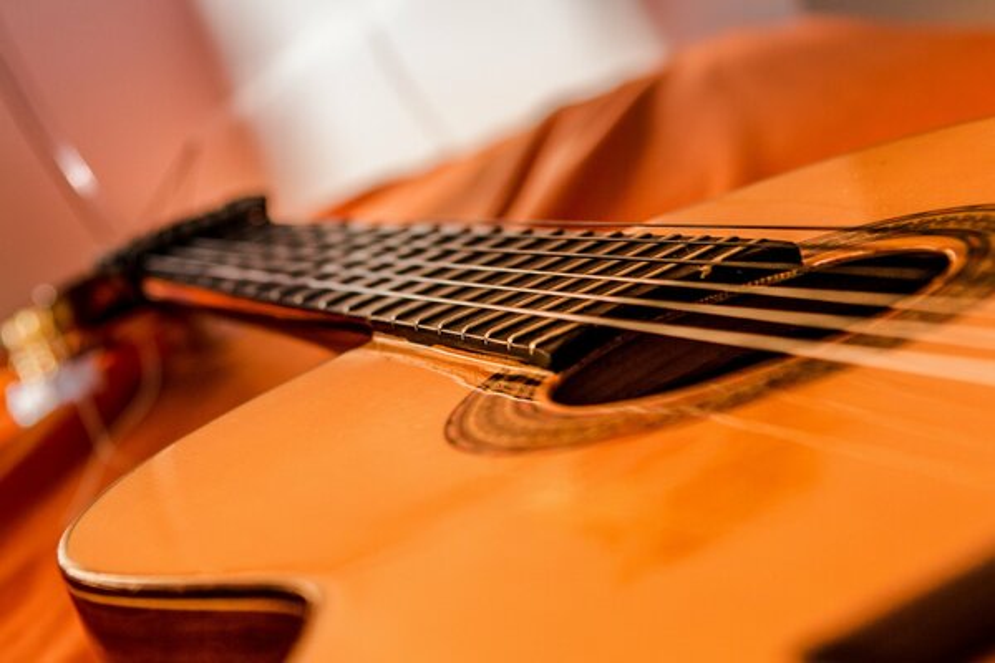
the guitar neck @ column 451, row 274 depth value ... 24.0 in
